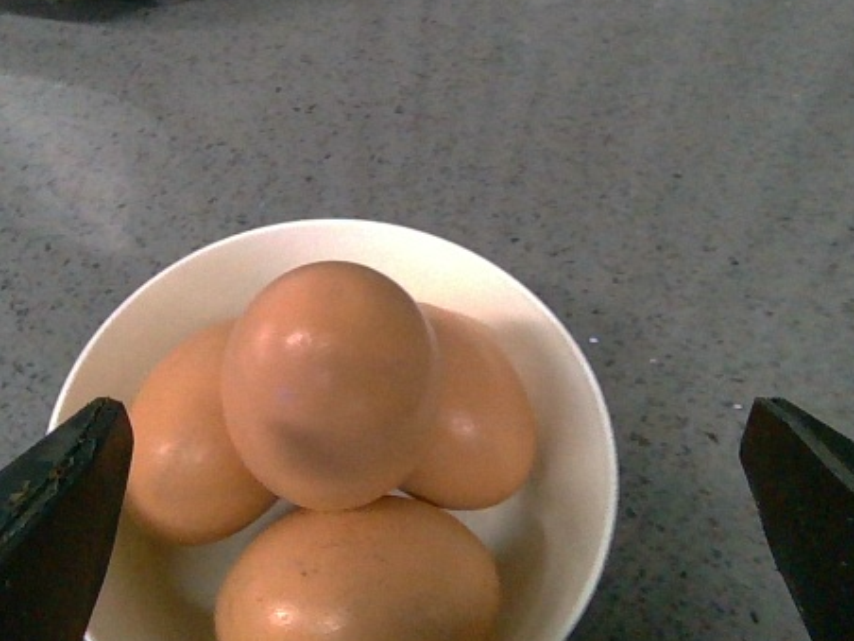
If a hook dragged the white bowl at (131, 630) horizontally until it reached the nearer side edge of the picture, would it move right or left?
Left.
Suppose a sheet of paper hides the photo's right half. Would most of the white bowl at (131, 630) be hidden?
No.
